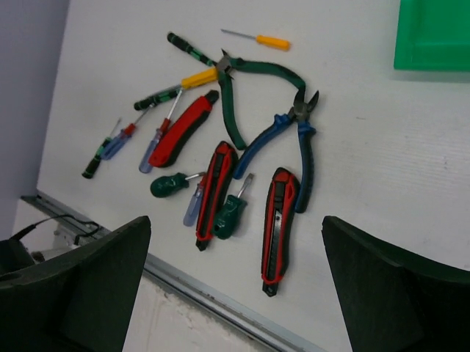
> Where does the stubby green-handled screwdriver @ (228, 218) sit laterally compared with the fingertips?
Left 0.011 m
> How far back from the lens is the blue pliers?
Approx. 0.344 m
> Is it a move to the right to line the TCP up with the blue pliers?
Yes
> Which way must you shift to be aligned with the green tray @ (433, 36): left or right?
Right
